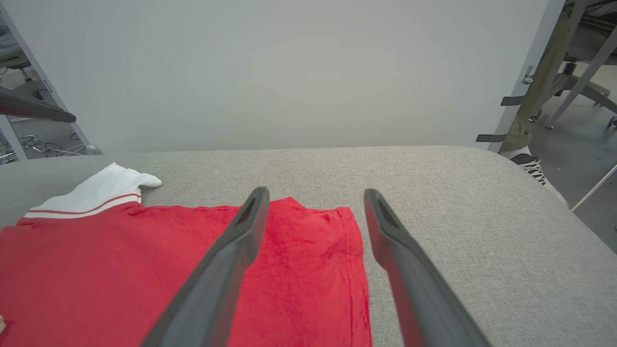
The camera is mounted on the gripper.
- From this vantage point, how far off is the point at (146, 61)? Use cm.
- roughly 56.0 centimetres
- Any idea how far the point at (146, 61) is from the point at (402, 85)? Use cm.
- roughly 60.1 centimetres
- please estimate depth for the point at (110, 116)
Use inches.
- roughly 26.5 inches
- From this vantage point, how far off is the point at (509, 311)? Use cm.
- roughly 19.2 centimetres
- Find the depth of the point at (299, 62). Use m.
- roughly 0.518 metres
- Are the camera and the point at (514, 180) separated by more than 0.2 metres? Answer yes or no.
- yes
